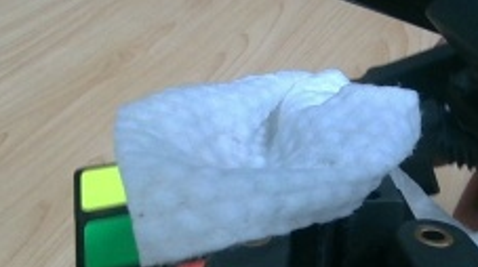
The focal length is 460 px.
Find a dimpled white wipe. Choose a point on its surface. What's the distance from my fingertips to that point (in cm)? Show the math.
Where the fingertips would meet: at (312, 180), depth ≈ 11.4 cm
Dimpled white wipe: at (255, 154), depth ≈ 9.1 cm
Forward = object depth - fingertip depth = 9.1 - 11.4 = -2.3 cm
Right of the fingertips ≈ -1.3 cm
Down from the fingertips ≈ -0.7 cm
Distance = √(forward² + right² + down²) = √((-2.3)² + (-1.3)² + (-0.7)²) = 2.7 cm
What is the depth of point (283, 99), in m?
0.098
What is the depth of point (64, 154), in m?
0.279
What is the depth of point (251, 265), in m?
0.069
